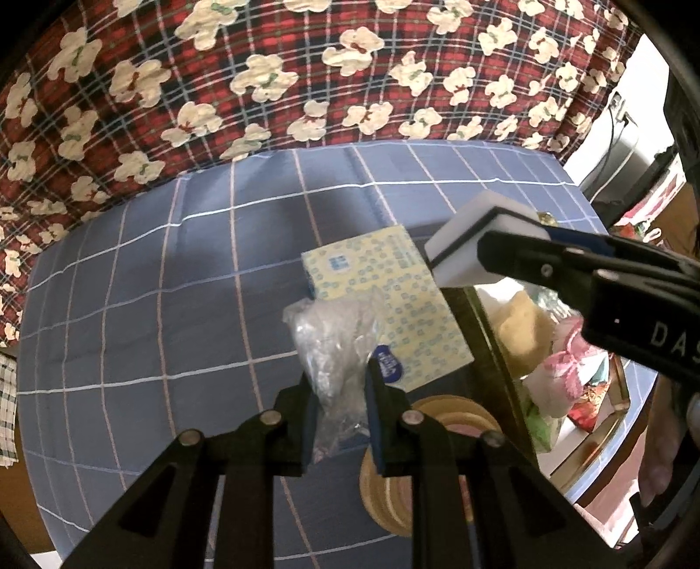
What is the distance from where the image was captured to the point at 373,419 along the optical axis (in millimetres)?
84

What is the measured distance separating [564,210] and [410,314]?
17.53 inches

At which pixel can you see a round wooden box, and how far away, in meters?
(384, 486), 0.134 meters

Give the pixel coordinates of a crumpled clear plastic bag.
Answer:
(332, 341)

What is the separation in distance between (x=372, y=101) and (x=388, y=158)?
9.1cm

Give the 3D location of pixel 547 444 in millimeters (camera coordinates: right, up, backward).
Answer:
(185, -132, -164)

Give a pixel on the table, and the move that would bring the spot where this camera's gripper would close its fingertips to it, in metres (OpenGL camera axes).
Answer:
(131, 285), offset (-0.237, 0.050, -0.101)

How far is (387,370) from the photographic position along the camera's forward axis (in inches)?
6.71

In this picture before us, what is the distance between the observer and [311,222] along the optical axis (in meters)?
0.283

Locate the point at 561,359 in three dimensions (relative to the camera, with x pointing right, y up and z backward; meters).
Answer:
(0.182, -0.050, -0.165)

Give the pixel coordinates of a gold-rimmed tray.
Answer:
[612, 420]

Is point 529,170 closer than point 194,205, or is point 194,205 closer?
point 194,205

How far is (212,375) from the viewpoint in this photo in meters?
0.202

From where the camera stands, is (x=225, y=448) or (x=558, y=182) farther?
(x=558, y=182)

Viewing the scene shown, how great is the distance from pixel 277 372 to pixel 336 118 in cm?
33.7

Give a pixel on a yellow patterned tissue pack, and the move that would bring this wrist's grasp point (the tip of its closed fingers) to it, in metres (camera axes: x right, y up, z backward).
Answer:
[407,297], offset (0.047, 0.035, -0.064)

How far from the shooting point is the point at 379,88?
0.941ft

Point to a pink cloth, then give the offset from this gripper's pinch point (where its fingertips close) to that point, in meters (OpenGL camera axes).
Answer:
(568, 363), offset (0.179, -0.016, -0.022)

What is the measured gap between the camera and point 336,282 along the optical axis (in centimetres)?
19.8

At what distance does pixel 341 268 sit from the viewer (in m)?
0.203

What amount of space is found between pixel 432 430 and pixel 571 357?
7.32 inches

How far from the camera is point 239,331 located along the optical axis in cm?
22.1

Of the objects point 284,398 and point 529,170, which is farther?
point 529,170
